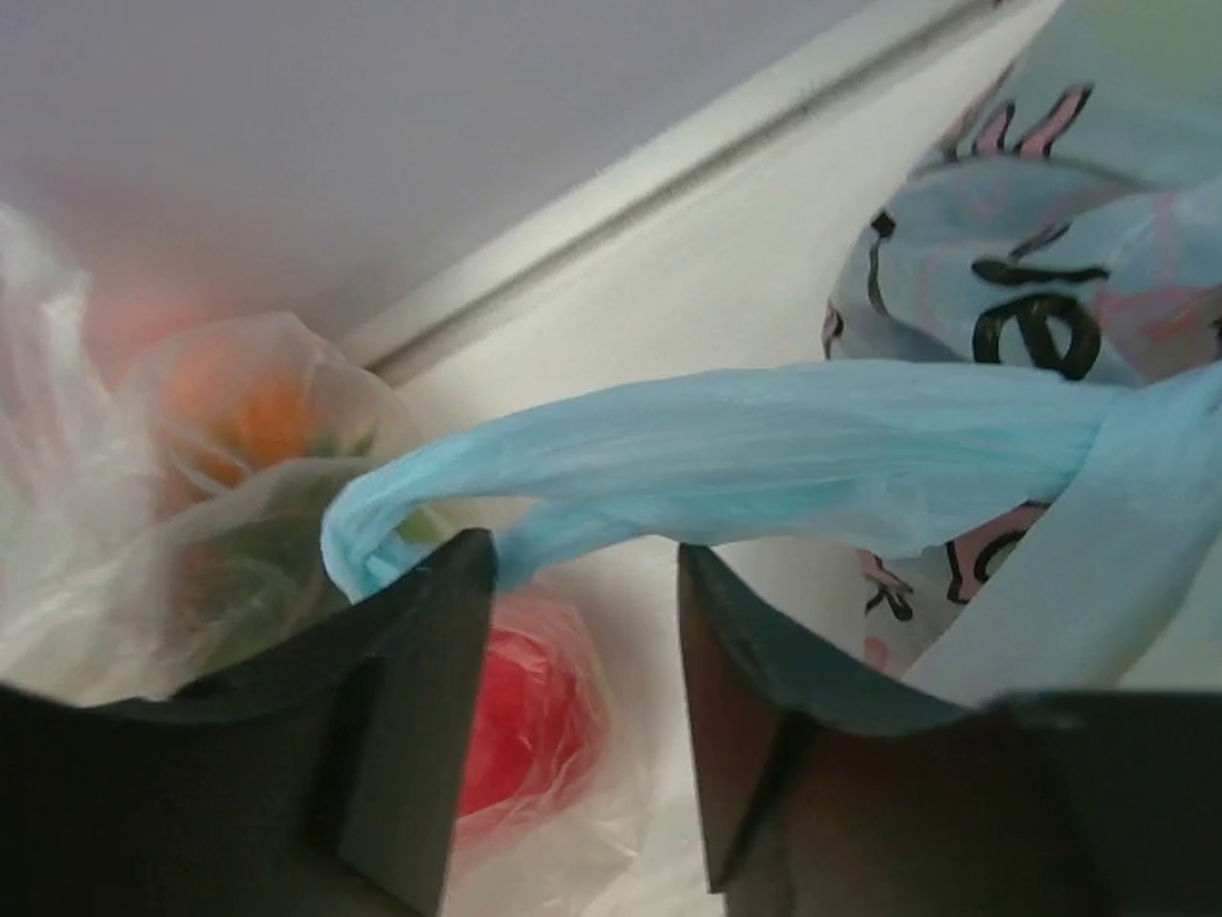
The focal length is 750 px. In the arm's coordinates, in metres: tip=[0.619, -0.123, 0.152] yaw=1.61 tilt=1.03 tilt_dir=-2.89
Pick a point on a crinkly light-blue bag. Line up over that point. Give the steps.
Crinkly light-blue bag: pixel (875, 457)
Spot straight below the gripper: (581, 553)
Error right in the image: about 0.056 m
Error up in the image: about 0.018 m
Image right, in the arm's axes = (cos(yaw), sin(yaw)) = (cos(1.61), sin(1.61)) = (-0.039, 0.999)
Image up, in the arm's axes = (-sin(yaw), cos(yaw)) = (-0.999, -0.039)
Move = error right * image right + error up * image up = 0.056 * (-0.039, 0.999) + 0.018 * (-0.999, -0.039) = (-0.020, 0.055) m
Goal = tip + move = (0.619, -0.123) + (-0.020, 0.055) = (0.599, -0.068) m
Length of the move = sqrt((-0.020)^2 + 0.055^2) = 0.059 m
Lined up already (within 0.02 m)? 0.059 >= 0.02, so no
